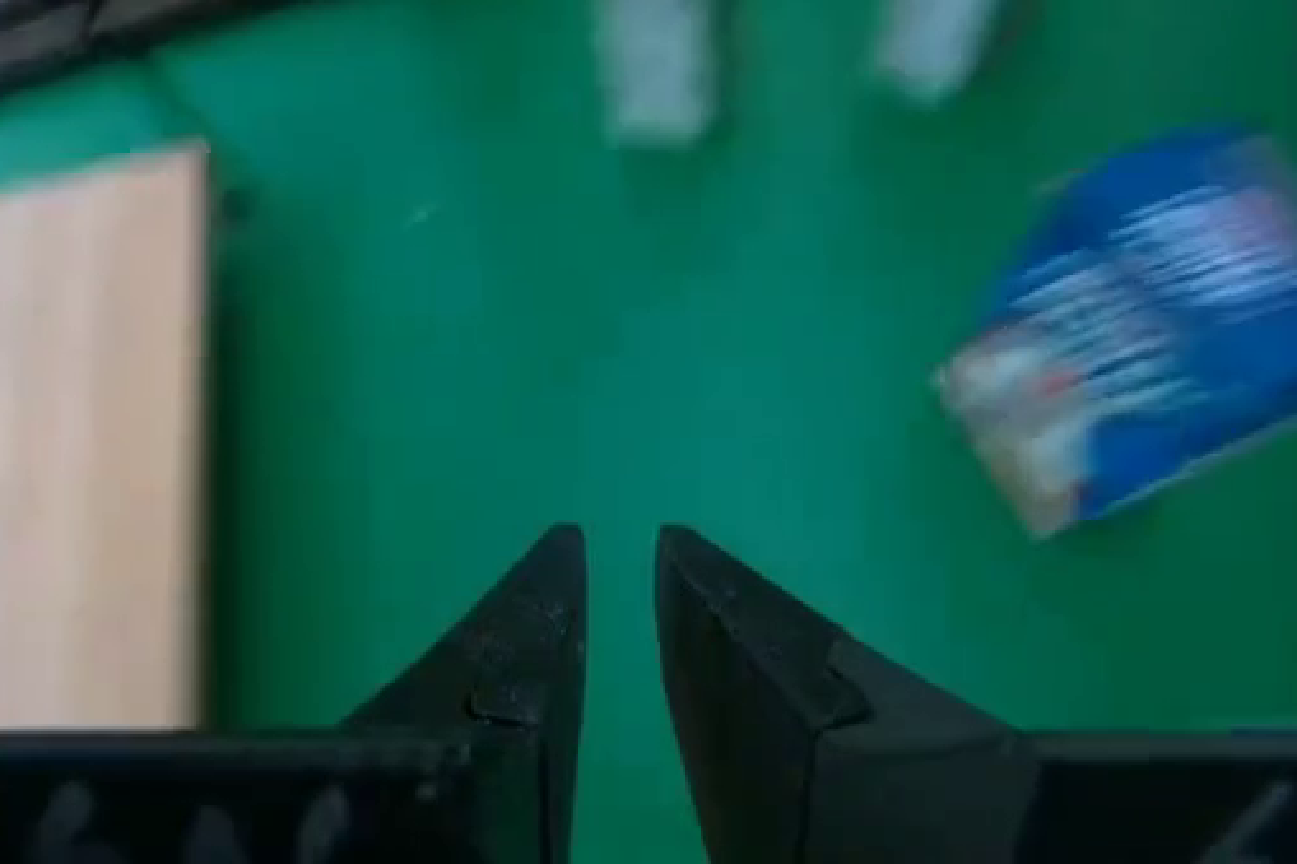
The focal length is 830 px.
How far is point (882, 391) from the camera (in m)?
0.32
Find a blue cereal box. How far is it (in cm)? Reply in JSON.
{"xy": [1163, 340], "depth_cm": 19.9}
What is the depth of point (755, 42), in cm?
38.9
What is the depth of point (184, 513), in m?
0.30
